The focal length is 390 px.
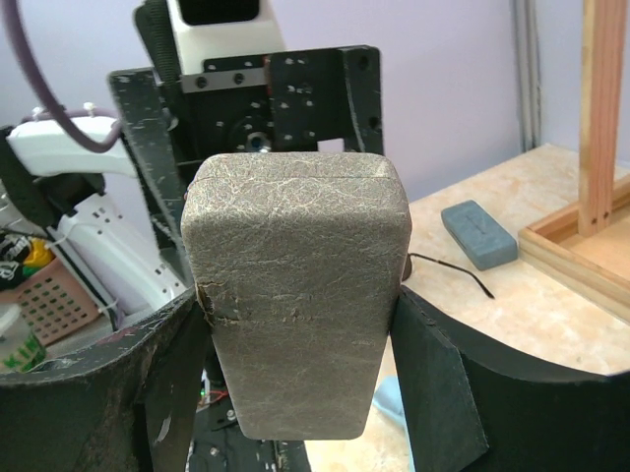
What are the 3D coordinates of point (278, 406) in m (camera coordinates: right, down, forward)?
(-0.017, 0.076, 0.174)

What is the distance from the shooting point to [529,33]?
2.539 ft

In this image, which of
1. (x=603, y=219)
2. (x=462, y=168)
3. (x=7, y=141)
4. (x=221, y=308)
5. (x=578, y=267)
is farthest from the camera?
(x=462, y=168)

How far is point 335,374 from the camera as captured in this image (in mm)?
155

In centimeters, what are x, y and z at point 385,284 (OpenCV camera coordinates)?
(2.1, 1.4, 11.7)

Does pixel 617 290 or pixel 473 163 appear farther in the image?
pixel 473 163

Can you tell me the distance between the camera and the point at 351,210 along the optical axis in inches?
4.01

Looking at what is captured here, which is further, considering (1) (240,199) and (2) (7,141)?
(2) (7,141)

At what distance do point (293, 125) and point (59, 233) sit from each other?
16.54 inches

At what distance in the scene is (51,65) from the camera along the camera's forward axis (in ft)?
2.071

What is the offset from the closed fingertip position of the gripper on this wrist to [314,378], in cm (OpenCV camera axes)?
(0.4, 3.7, 0.8)

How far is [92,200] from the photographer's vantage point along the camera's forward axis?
48.3 centimetres

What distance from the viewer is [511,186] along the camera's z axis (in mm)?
777

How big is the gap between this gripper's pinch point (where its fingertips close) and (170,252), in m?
0.100

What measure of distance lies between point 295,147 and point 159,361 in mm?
157

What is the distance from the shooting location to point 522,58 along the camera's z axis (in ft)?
2.632

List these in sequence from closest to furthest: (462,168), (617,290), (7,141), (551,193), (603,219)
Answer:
(7,141), (617,290), (603,219), (551,193), (462,168)

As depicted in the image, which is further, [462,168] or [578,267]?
[462,168]

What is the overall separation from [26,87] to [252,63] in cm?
64.7

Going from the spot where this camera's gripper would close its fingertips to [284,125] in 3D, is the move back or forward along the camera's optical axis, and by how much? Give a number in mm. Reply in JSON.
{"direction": "forward", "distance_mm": 64}

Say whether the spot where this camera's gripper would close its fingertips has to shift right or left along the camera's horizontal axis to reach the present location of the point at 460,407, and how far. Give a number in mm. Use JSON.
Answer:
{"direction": "right", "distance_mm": 34}

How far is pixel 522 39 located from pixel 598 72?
0.390 m

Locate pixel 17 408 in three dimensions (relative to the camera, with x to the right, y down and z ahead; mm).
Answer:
(-36, 20, 46)

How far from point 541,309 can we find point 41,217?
65.6 cm

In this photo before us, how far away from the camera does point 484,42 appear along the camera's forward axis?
0.784 m

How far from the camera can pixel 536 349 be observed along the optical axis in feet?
1.548
